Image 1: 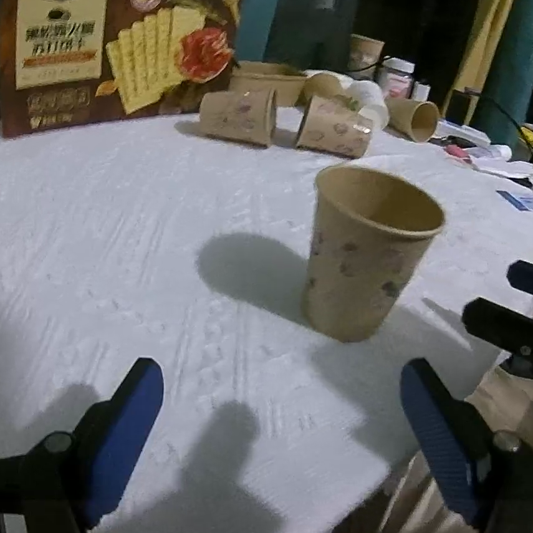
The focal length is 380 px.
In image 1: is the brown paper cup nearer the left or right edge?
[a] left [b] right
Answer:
b
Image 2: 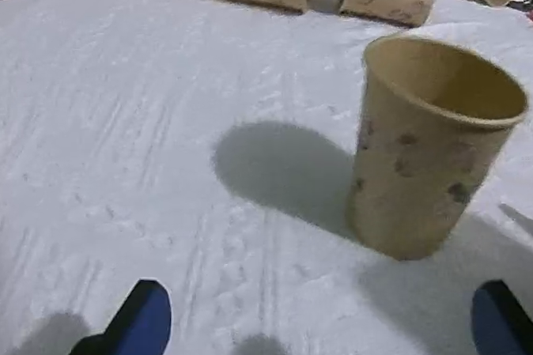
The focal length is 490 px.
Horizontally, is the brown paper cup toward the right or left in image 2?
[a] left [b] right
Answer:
b
